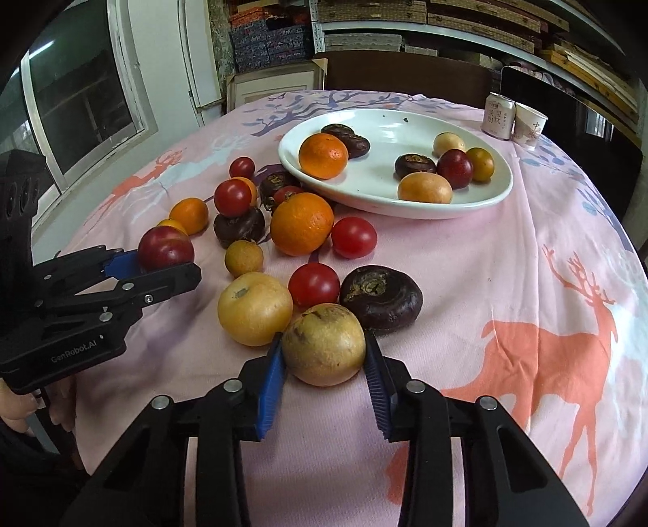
The real width of the pale yellow fruit @ (255, 308) is roughly 40 mm.
The pale yellow fruit @ (255, 308) is at a depth of 119 mm.
As for the can and the yellow-brown speckled fruit @ (324, 345), the farther away is the can.
